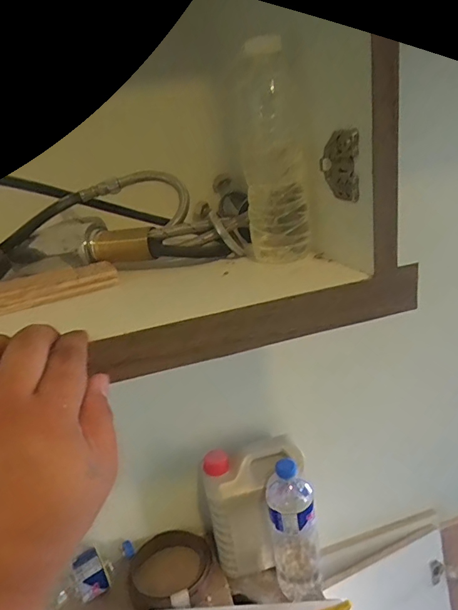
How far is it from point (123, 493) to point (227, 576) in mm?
248

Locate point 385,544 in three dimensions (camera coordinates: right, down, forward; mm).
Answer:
(376, 574, 1045)

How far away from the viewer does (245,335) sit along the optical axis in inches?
12.81

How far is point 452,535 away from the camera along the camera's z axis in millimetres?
1063

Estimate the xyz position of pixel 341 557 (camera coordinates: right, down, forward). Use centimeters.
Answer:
(27.3, 61.6, 106.0)

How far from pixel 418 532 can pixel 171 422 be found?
2.245 ft

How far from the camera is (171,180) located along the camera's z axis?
18.16 inches

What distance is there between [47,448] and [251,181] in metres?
0.28

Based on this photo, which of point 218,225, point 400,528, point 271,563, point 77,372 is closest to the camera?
point 77,372

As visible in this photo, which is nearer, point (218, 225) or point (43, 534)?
point (43, 534)

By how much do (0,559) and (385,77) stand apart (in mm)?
348

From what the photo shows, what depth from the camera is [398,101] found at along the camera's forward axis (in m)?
0.30

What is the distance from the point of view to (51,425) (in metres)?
0.21

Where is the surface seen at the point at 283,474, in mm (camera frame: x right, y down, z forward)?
(83, 262, 670)

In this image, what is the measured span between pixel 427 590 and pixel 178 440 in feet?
2.40

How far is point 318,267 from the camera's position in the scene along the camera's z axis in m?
0.39

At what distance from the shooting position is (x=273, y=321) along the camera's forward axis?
32.9 centimetres

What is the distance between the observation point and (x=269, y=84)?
1.183 ft

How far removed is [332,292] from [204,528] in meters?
0.72

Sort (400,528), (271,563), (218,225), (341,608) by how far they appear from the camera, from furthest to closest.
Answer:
1. (400,528)
2. (271,563)
3. (341,608)
4. (218,225)

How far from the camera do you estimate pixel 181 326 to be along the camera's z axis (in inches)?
12.20

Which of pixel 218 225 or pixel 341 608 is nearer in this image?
pixel 218 225

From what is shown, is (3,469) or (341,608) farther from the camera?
(341,608)
